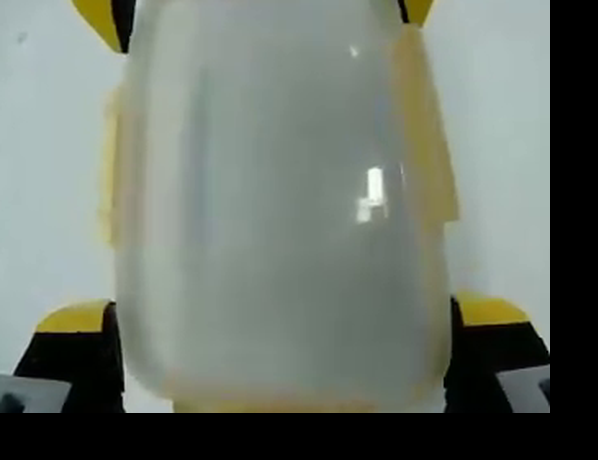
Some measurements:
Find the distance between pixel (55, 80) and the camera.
Approximately 23.2 centimeters
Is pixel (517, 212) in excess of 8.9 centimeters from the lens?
Yes
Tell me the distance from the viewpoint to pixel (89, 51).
Approximately 22.3 centimeters
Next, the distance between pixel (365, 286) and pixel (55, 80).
Approximately 27.5 centimeters
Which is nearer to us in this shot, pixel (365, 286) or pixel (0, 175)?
Pixel (365, 286)
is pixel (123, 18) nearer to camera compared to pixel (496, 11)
Yes
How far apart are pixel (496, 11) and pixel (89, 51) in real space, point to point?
Approximately 28.7 centimeters
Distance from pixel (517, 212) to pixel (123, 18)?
Approximately 19.4 centimeters
